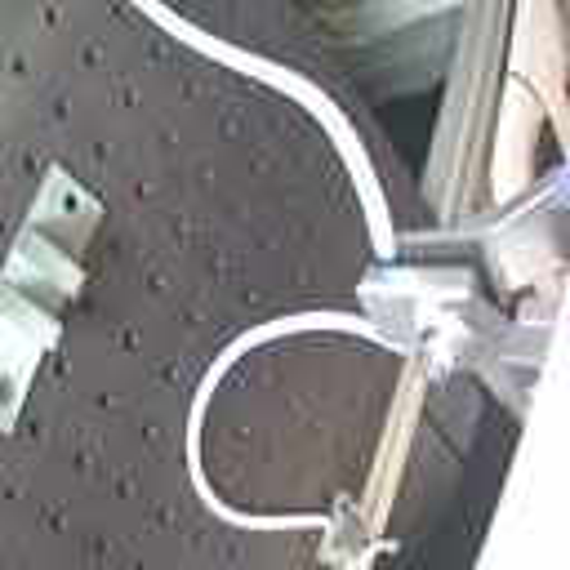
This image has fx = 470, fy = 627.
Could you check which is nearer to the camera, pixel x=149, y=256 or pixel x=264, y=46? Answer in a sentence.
For pixel x=149, y=256 versus pixel x=264, y=46, closer to the camera is pixel x=149, y=256.
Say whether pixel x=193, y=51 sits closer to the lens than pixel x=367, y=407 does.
Yes
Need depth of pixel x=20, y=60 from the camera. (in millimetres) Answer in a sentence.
In this image, the depth of pixel x=20, y=60 is roughly 185 millimetres.
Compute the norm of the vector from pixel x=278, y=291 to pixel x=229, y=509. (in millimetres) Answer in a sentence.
As the crow flies, pixel x=278, y=291 to pixel x=229, y=509 is 99 millimetres.
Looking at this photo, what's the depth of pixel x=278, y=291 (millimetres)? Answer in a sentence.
Seen from the camera, pixel x=278, y=291 lies at a depth of 273 millimetres.
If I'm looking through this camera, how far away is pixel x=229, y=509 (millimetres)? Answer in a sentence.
Pixel x=229, y=509 sits 251 millimetres from the camera.
